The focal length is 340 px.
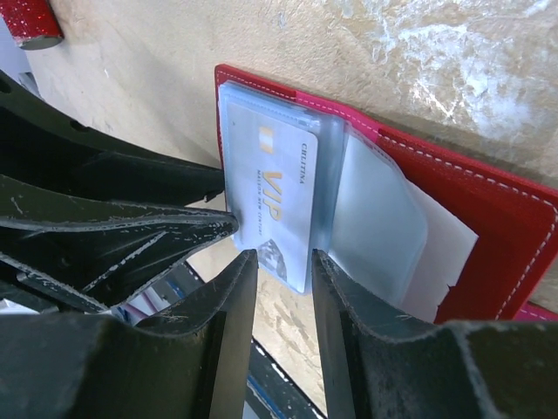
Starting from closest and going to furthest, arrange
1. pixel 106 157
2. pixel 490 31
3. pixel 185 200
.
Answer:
1. pixel 490 31
2. pixel 106 157
3. pixel 185 200

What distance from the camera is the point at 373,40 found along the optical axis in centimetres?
11.0

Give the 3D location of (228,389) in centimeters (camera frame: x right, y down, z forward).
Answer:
(-1.4, 4.2, 8.2)

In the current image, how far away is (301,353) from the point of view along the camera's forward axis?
0.780 feet

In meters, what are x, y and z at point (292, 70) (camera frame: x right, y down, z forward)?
(0.003, -0.059, 0.139)

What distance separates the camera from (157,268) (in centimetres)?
18.1

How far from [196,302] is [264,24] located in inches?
4.49

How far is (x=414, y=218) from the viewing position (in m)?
0.111

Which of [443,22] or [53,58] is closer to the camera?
[443,22]

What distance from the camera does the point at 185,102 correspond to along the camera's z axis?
0.211 m

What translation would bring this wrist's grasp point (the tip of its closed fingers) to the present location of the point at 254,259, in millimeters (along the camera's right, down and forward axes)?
(-11, 0, -13)

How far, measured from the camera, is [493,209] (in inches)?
3.80

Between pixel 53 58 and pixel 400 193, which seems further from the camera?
pixel 53 58

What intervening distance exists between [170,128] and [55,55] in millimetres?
243

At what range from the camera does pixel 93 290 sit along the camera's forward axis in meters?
0.166

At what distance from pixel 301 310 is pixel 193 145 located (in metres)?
0.127

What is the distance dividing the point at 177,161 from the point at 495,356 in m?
0.179

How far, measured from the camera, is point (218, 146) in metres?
0.204

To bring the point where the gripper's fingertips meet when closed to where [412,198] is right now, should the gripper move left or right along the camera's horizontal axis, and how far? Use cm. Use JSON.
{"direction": "right", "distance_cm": 4.2}

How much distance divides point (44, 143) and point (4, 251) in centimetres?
5.3

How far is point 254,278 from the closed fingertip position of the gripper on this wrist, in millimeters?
19

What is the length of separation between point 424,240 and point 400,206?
13mm

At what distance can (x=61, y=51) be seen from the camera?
1.150ft

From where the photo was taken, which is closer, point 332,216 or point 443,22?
point 443,22

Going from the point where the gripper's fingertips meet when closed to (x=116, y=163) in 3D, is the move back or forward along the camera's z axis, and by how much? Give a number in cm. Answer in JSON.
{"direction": "forward", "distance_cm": 2.1}

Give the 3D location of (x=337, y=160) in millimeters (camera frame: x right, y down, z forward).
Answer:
(19, -20, 128)

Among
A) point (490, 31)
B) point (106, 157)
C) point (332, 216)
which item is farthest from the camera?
point (106, 157)
